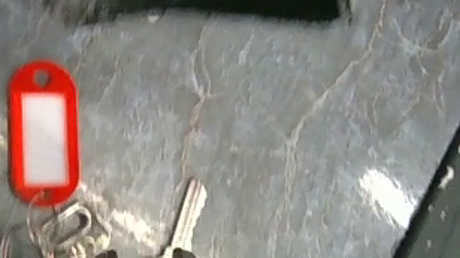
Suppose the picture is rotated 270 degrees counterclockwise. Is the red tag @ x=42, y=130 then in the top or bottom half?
top
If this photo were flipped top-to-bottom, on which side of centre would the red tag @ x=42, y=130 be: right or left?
left
